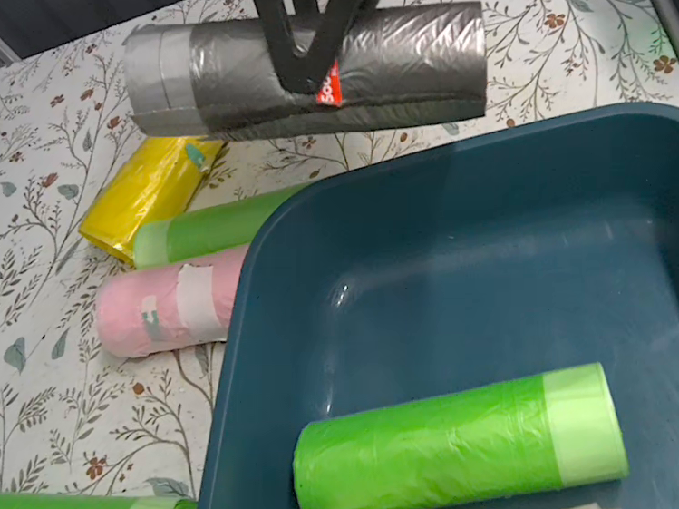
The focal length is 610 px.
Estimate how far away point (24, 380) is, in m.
0.427
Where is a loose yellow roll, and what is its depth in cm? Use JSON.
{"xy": [150, 190], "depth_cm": 43.5}
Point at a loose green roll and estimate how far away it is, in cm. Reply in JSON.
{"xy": [216, 229], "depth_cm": 39.5}
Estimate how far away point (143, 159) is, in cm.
44.9
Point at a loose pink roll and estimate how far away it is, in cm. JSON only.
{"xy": [159, 309], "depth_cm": 36.3}
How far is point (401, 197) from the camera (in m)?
0.335
